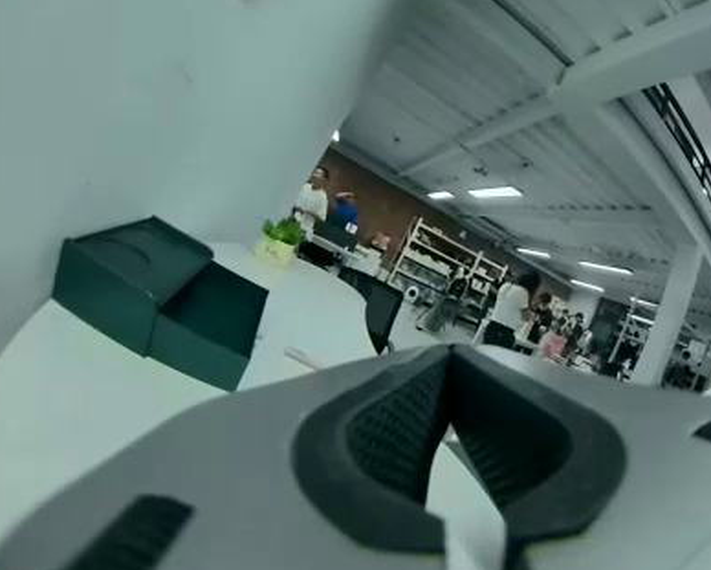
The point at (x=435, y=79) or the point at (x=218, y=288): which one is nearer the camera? The point at (x=218, y=288)
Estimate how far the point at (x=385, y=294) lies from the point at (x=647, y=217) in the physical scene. ~2.94m
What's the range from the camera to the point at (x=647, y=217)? ~1.82m
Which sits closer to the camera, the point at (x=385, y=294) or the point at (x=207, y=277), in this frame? The point at (x=207, y=277)
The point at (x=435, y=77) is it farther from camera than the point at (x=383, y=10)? Yes
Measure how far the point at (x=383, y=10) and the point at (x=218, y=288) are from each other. ~1.29m
